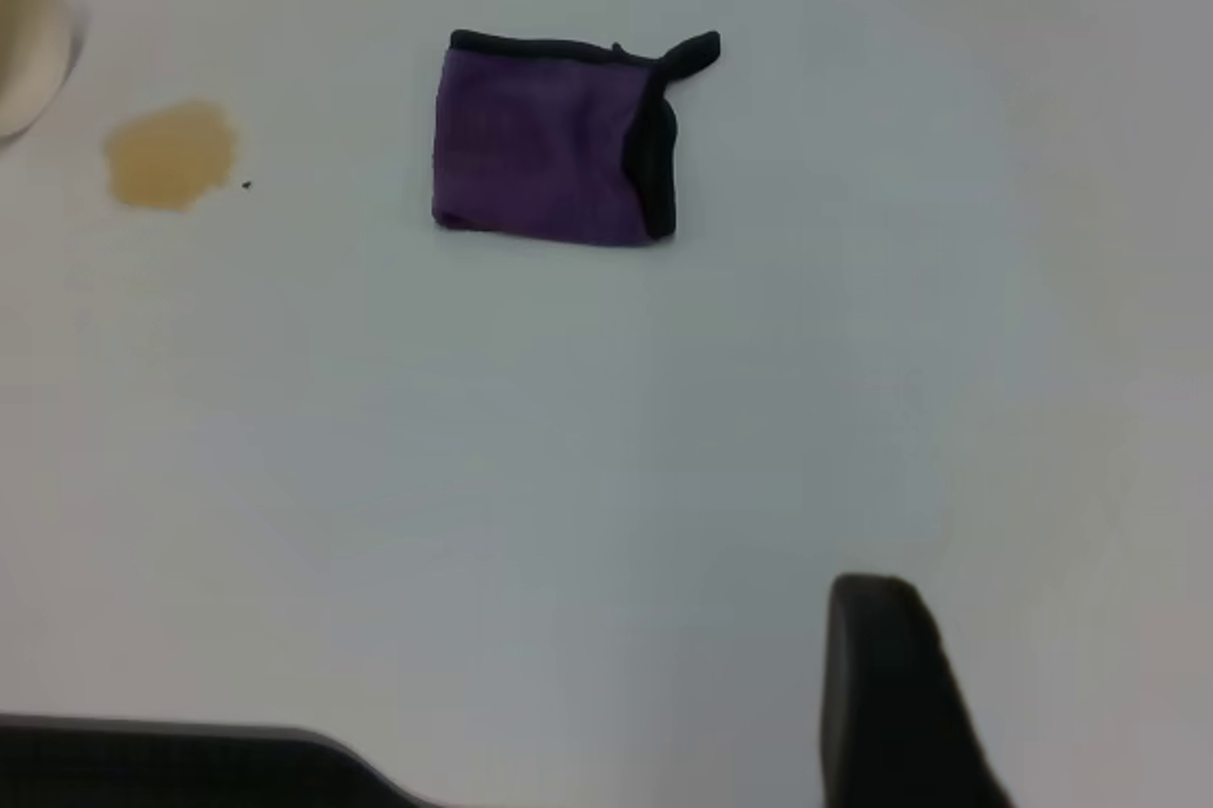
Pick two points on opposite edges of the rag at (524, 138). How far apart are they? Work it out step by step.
Physical size ~ 11.4 cm
Edge pixels: (435, 137), (675, 140)
Size in the image = sqrt((675 - 435)**2 + (140 - 137)**2) = 240 px
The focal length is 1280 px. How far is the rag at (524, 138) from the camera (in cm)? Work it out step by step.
Distance from the camera = focal length * physical size / size in the image = 1280 * 11.4 / 240 = 60.8 cm
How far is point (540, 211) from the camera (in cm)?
58.4
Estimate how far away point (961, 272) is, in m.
0.580
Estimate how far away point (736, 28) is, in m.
0.654
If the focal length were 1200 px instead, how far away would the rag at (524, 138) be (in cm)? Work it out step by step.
Distance from the camera = focal length * physical size / size in the image = 1200 * 11.4 / 240 = 57.0 cm
